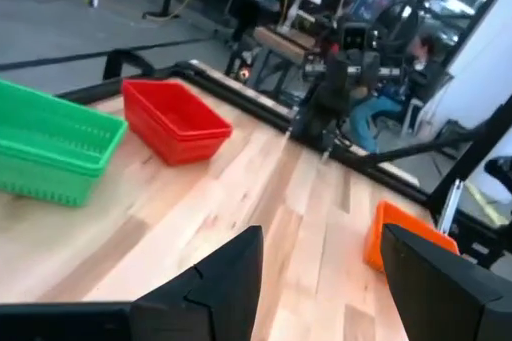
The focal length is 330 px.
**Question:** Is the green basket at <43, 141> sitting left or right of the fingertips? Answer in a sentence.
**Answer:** To bring the tool in line with the green basket at <43, 141>, nudge it left.

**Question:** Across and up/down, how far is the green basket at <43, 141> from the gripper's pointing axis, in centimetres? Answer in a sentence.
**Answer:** The sideways and vertical offset from the gripper's axis to the green basket at <43, 141> is 32.1cm to the left and 3.2cm down.

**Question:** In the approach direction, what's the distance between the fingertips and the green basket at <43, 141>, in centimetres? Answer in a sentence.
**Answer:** The gripper's remaining advance to be level with the green basket at <43, 141> is 29.6cm.

